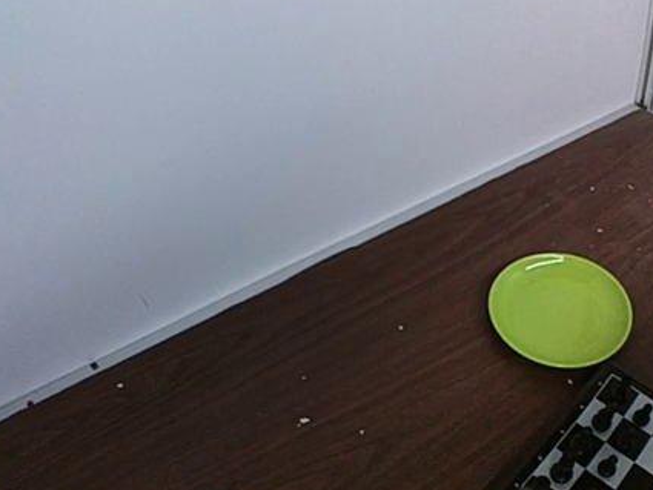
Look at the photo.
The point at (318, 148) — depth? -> It's roughly 0.563 m from the lens.
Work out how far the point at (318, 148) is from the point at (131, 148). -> About 0.204 m apart.
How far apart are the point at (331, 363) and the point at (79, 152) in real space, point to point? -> About 0.316 m apart.
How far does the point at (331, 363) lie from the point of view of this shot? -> Roughly 0.503 m.
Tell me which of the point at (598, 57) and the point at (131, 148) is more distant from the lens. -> It's the point at (598, 57).
